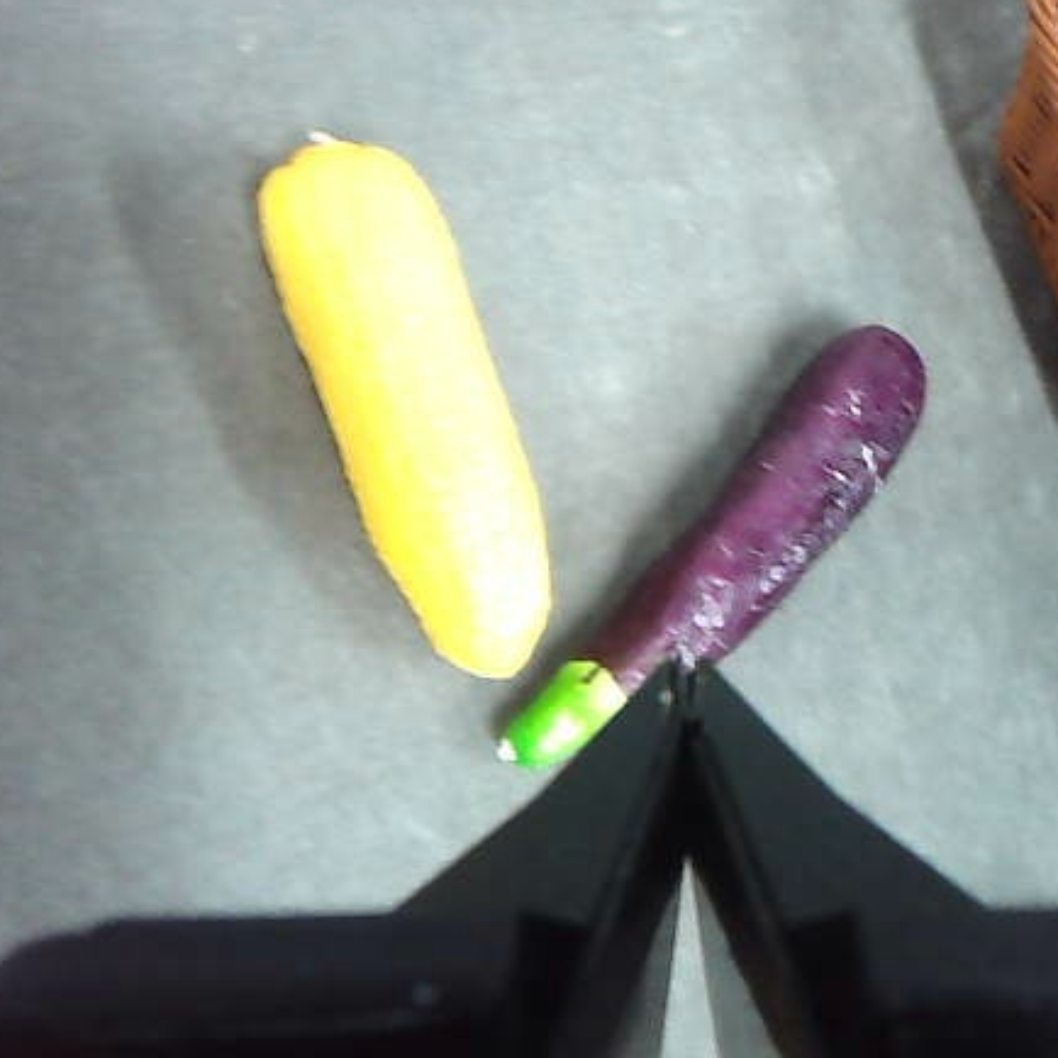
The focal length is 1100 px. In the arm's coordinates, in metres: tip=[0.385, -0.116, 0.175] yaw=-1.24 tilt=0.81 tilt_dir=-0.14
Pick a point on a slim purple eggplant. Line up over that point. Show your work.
Slim purple eggplant: at (837, 435)
Going straight down, the gripper lands at: (402, 789)
Gap right in the picture ≈ 0.105 m
Gap up in the picture ≈ 0.095 m
Picture right, in the arm's axes = (cos(yaw), sin(yaw)) = (cos(-1.24), sin(-1.24)) = (0.325, -0.946)
Picture up, in the arm's axes = (-sin(yaw), cos(yaw)) = (0.946, 0.325)
Move = gap right × picture right + gap up × picture up = 0.105 × (0.325, -0.946) + 0.095 × (0.946, 0.325) = (0.124, -0.068) m
Target = tip + move = (0.385, -0.116) + (0.124, -0.068) = (0.509, -0.184) m
Length of the move = √(0.124² + (-0.068)²) = 0.141 m
Already lined up (within 0.02 m)? 0.141 ≥ 0.02, so no
